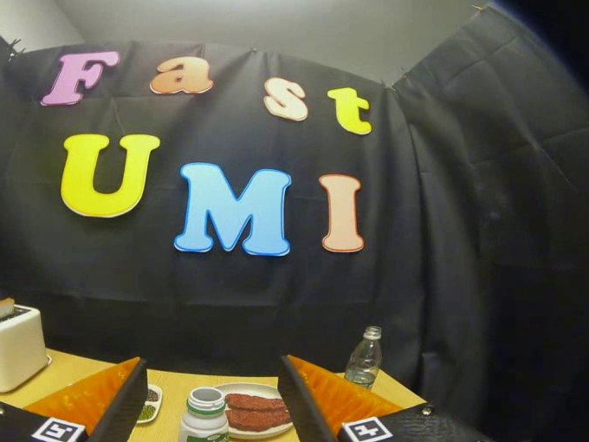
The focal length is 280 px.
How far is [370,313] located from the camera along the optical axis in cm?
91.4

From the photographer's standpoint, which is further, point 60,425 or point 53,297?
point 53,297

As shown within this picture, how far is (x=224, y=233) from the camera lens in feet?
2.572

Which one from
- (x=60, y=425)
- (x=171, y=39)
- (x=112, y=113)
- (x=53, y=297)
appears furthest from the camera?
(x=171, y=39)

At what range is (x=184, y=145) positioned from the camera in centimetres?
79.5

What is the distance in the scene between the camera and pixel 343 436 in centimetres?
6.2

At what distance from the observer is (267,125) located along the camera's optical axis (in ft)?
3.013

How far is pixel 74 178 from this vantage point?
0.646 meters

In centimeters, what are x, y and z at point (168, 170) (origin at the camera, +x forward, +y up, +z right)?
(76.1, 17.9, -35.8)

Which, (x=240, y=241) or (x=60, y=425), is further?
(x=240, y=241)

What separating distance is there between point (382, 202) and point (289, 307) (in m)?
0.539

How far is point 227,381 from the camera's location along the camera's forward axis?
549 mm

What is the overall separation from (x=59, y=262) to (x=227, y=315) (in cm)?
52.5

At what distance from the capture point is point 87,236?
2.079ft

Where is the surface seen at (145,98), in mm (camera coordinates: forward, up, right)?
(781, 496, -461)

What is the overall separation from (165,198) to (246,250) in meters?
0.288

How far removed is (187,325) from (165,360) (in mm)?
143

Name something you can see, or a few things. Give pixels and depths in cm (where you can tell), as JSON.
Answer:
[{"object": "clear water bottle", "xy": [365, 358]}, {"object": "white plate", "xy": [269, 432], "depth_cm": 33.9}, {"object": "white toaster", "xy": [0, 347], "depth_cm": 22.4}]
